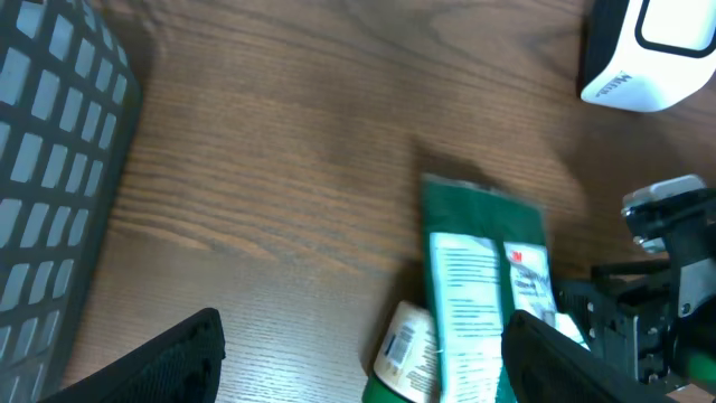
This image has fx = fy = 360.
(1) Sideways move to line up with the barcode at (404, 339), please. (in centimetres)
Solution: right: 3.2
(2) left or right of the jaws: the teal packet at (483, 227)
Solution: right
(3) To line the tool tip up with the barcode at (404, 339), do you move up or down in the image?
Solution: down
(4) how far do I still have to push forward to be even with the teal packet
(in centimetres) Number only.
Solution: 14.5
